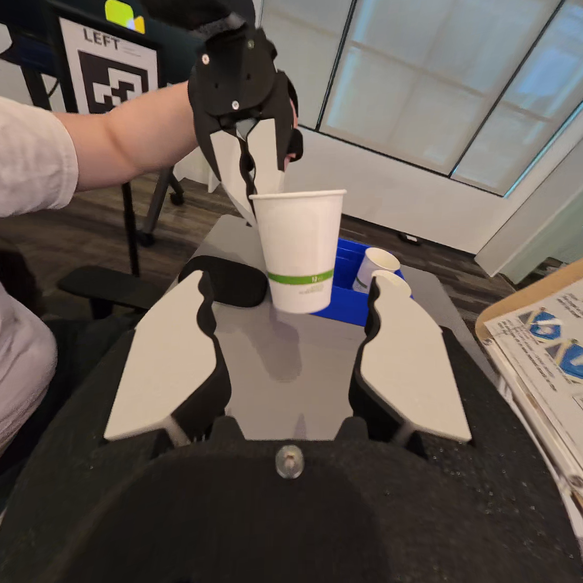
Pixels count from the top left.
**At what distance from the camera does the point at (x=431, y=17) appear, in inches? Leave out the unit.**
78.5

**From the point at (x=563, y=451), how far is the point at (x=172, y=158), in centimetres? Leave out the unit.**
63.8

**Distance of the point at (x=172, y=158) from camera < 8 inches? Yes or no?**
no

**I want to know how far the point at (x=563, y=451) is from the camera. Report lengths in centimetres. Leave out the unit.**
28.8

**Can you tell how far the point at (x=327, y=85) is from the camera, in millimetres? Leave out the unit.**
2300

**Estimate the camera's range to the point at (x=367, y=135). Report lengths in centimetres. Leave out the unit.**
252.3

